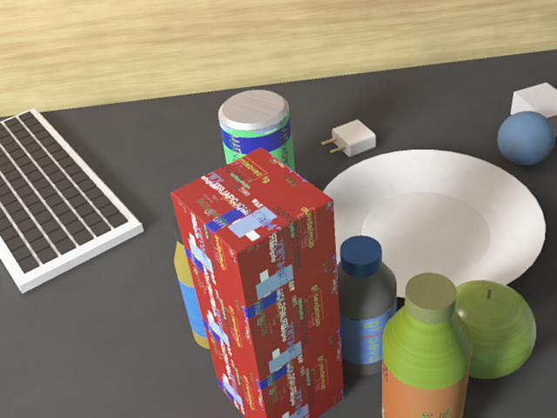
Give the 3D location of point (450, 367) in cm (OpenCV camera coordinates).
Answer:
(10.5, 9.6, 41.5)

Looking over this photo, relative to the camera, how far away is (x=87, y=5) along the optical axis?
91.5 centimetres

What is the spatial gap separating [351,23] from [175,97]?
0.891ft

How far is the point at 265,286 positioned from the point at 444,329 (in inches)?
4.38

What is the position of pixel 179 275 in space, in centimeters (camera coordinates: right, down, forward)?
(-7.6, 5.2, 52.8)

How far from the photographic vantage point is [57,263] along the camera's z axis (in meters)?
0.654

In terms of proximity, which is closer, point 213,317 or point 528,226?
point 213,317

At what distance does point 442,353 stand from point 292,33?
65.1 cm

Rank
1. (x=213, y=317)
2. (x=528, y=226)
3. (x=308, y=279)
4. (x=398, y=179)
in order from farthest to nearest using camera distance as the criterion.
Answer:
1. (x=398, y=179)
2. (x=528, y=226)
3. (x=213, y=317)
4. (x=308, y=279)

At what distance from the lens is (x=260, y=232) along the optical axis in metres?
0.380

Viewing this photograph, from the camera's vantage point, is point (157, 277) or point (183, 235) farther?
point (157, 277)

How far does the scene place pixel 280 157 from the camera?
0.640 m

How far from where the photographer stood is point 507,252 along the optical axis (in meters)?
0.614

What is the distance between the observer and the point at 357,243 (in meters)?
0.493

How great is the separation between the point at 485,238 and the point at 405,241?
0.244ft

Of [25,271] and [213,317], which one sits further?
[25,271]

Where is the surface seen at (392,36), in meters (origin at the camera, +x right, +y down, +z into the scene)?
(0.163, -0.248, 0.979)

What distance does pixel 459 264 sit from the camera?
61.8cm

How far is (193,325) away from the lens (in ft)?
1.855

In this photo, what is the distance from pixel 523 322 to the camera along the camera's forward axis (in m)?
0.493

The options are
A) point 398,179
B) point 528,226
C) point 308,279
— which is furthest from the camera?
point 398,179

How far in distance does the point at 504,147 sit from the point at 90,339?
0.448 meters

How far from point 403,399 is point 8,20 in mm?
754
